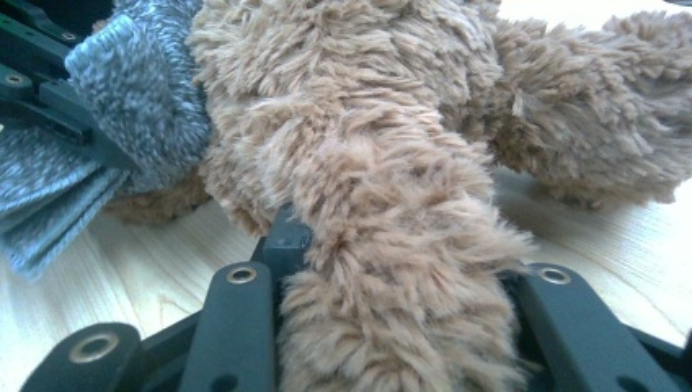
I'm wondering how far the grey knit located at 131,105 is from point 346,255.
0.116 meters.
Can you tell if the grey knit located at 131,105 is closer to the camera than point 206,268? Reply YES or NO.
YES.
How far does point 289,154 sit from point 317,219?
0.019 meters.
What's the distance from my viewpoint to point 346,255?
0.069 meters.
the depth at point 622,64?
0.101 meters.
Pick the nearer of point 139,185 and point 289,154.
Point 289,154.
